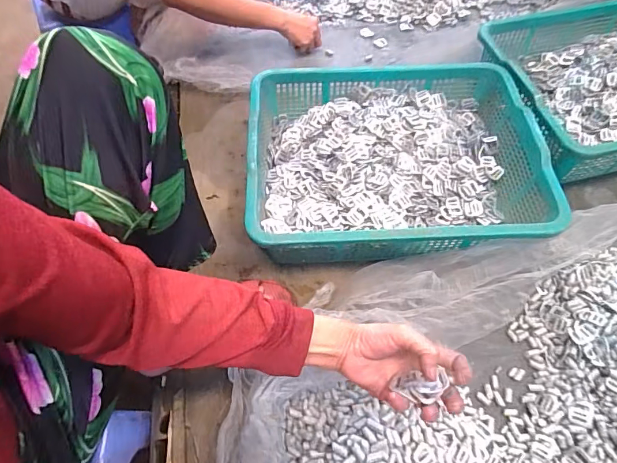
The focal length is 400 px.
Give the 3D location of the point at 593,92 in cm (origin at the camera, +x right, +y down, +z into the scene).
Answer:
(60.1, -29.3, 85.0)

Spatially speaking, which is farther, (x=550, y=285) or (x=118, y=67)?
(x=550, y=285)

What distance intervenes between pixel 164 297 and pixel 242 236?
0.38 m

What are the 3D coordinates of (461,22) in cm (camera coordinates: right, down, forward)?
(40.8, -55.6, 107.5)

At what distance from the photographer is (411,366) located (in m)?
0.41

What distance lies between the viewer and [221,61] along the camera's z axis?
0.93 meters

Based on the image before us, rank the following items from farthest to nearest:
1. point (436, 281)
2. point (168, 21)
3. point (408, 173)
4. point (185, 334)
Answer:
point (168, 21)
point (408, 173)
point (436, 281)
point (185, 334)

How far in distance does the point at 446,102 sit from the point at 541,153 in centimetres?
22.1

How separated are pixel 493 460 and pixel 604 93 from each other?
2.504 feet

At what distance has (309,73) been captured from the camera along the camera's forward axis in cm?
76.6

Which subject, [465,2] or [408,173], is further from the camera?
[465,2]

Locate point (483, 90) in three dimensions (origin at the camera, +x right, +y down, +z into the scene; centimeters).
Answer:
(35.6, -28.7, 81.9)

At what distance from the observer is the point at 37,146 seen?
0.31 metres

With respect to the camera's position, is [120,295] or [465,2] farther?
[465,2]

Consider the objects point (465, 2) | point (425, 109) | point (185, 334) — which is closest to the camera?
point (185, 334)

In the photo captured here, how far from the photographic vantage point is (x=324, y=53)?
986 millimetres

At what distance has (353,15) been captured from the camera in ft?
3.58

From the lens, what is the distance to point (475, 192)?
71.9 centimetres

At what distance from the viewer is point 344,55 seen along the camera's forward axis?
1.00 meters

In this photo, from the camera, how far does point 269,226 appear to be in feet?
2.03

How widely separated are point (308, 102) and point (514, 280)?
1.643ft

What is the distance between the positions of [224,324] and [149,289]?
0.07 metres
